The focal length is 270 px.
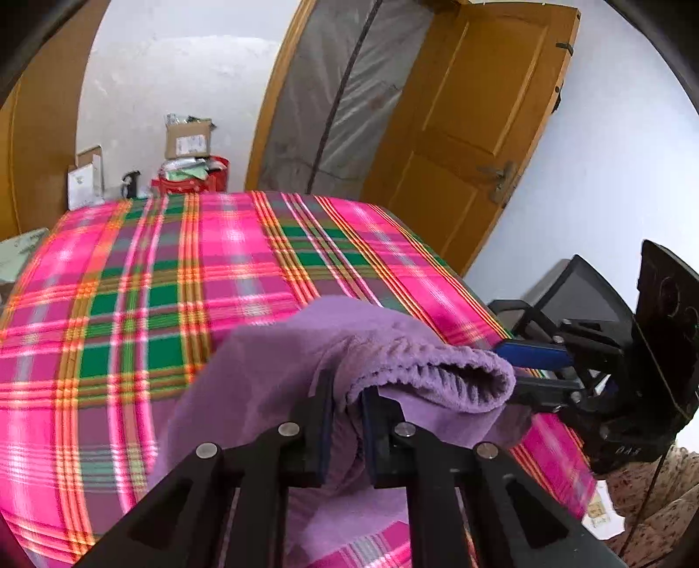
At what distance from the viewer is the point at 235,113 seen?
2.966 ft

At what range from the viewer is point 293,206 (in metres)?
0.491

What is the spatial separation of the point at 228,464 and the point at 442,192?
1.278 m

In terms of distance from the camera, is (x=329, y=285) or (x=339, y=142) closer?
(x=329, y=285)

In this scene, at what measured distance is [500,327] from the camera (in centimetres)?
40.5

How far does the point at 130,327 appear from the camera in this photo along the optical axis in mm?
199

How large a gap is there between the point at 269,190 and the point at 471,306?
1506mm

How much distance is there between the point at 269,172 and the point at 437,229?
1.049 metres

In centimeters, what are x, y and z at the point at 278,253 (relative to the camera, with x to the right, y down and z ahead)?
(-9.4, -7.1, 35.7)

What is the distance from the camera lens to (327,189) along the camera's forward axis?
170.7 centimetres

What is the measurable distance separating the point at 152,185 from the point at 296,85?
931 millimetres

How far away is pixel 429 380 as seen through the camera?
0.115 meters

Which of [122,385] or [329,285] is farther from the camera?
[329,285]

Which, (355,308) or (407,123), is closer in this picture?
(355,308)

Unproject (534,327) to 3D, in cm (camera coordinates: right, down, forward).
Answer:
(78.1, 9.2, 90.9)

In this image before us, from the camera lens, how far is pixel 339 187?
172.8cm

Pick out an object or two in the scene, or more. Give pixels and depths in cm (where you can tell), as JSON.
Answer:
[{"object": "purple fleece garment", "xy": [280, 372]}, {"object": "pink plaid bedspread", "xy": [131, 315], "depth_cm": 20.9}]

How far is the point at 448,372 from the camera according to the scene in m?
0.122
